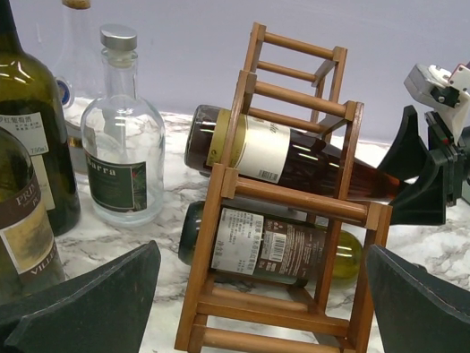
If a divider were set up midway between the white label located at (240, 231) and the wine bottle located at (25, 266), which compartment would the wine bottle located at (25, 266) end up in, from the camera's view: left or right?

Left.

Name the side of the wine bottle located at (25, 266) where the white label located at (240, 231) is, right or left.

Right.

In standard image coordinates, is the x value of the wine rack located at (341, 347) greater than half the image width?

Yes.

